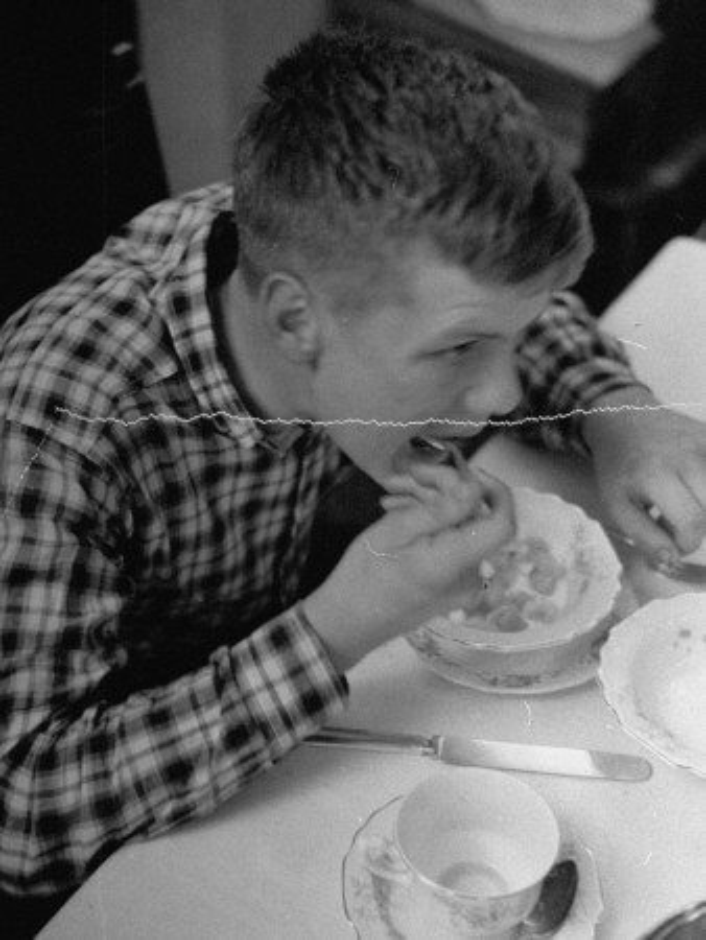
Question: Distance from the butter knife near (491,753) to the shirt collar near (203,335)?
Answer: Approximately 0.323m

